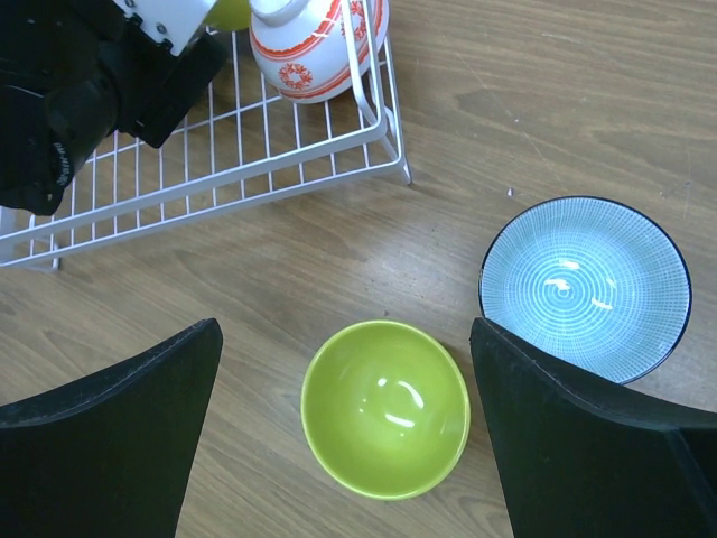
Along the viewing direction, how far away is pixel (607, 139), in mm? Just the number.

314

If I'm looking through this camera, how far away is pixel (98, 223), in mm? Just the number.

458

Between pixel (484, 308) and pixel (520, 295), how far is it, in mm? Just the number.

46

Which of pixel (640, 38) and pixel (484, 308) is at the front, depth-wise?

pixel (484, 308)

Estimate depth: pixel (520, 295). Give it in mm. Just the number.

299

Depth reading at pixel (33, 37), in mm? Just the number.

180

